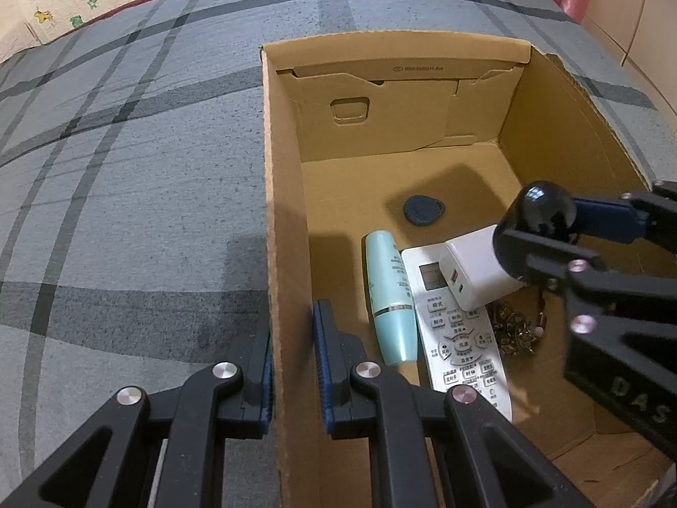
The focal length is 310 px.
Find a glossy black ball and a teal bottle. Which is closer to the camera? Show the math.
Glossy black ball: at (546, 203), depth ≈ 10.2 cm
Teal bottle: at (388, 300), depth ≈ 17.5 cm
Comparison: 10.2 < 17.5
Closer to the camera: glossy black ball
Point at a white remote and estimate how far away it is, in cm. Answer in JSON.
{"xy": [462, 336], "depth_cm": 16.0}
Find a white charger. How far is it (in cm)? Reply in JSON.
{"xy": [477, 275], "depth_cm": 15.3}
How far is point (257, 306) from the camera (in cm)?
21.5
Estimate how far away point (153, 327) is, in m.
0.215
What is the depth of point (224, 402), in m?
0.071
